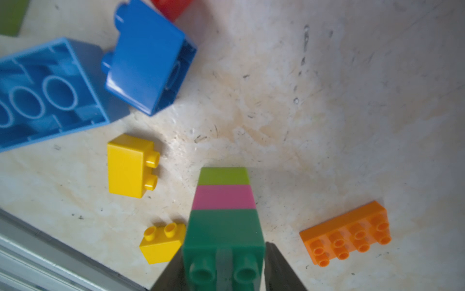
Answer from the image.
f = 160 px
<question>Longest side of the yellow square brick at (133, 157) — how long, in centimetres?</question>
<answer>3.4 centimetres or so.</answer>
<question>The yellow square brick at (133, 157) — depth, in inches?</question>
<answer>Roughly 3.6 inches.</answer>
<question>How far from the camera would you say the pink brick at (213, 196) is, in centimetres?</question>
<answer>Looks like 8.6 centimetres.</answer>
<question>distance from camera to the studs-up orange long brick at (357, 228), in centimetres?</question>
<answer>I'd say 12.2 centimetres.</answer>
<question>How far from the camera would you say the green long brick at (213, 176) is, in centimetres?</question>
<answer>Its depth is about 10.2 centimetres.</answer>
